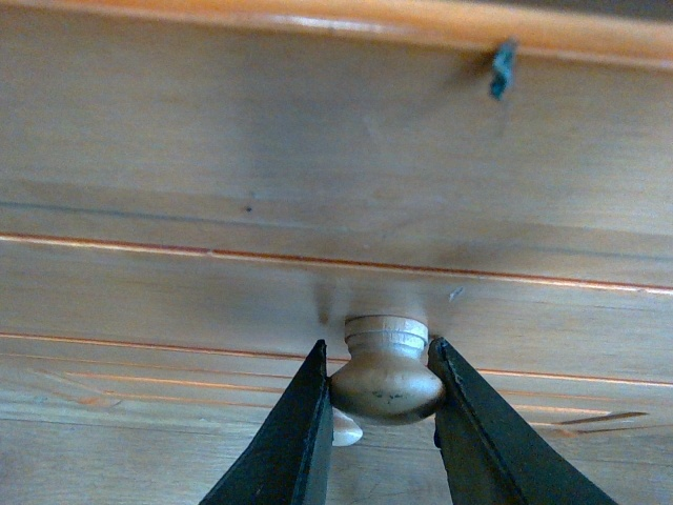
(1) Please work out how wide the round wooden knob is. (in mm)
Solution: 18 mm.
